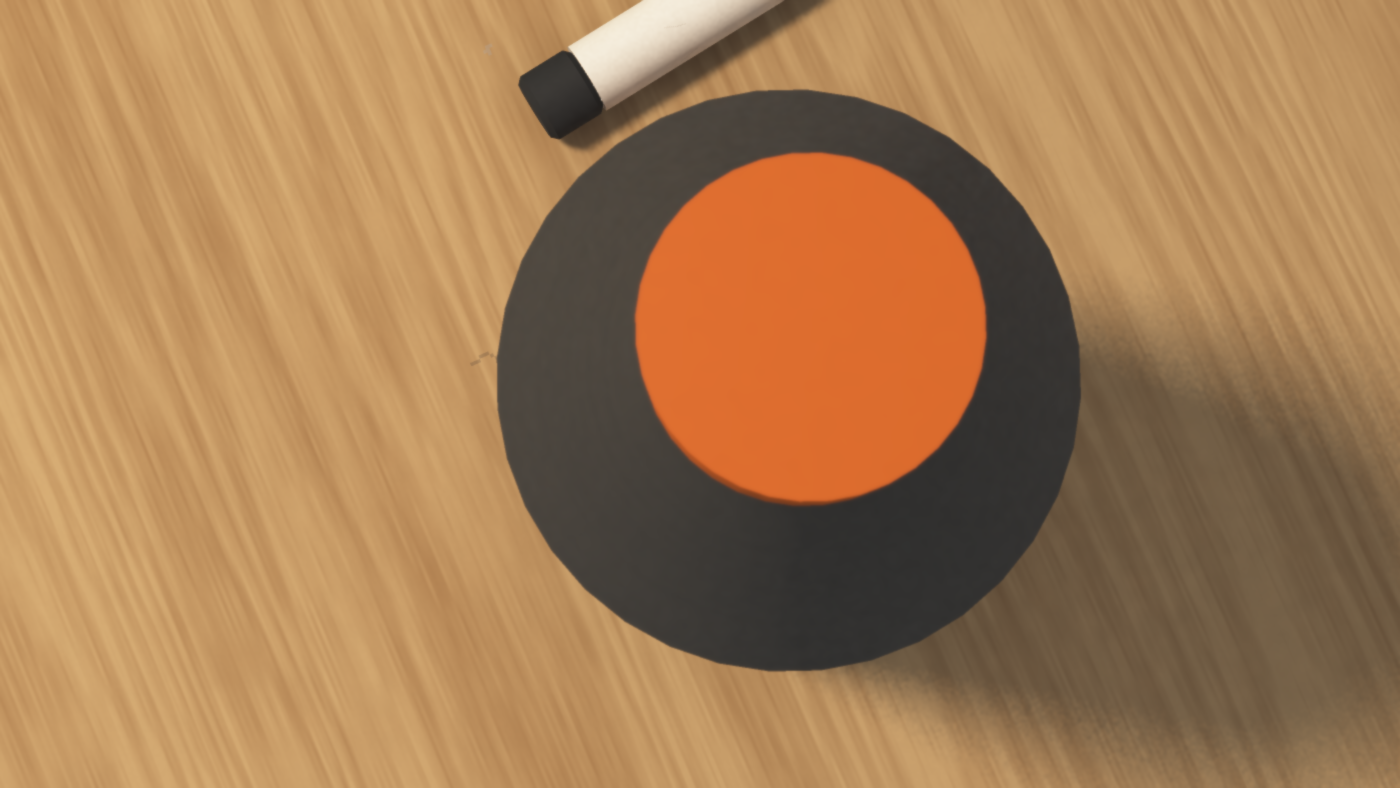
The estimated distance from the bottle at (x=788, y=380) to the surface at (x=521, y=304) is 6 cm.
The estimated distance from the surface at (x=684, y=259) to the surface at (x=1066, y=332) is 6 cm.
The estimated distance from the surface at (x=1067, y=272) to the surface at (x=683, y=341) is 18 cm.
The estimated distance from the surface at (x=486, y=355) to the surface at (x=685, y=461) is 15 cm.
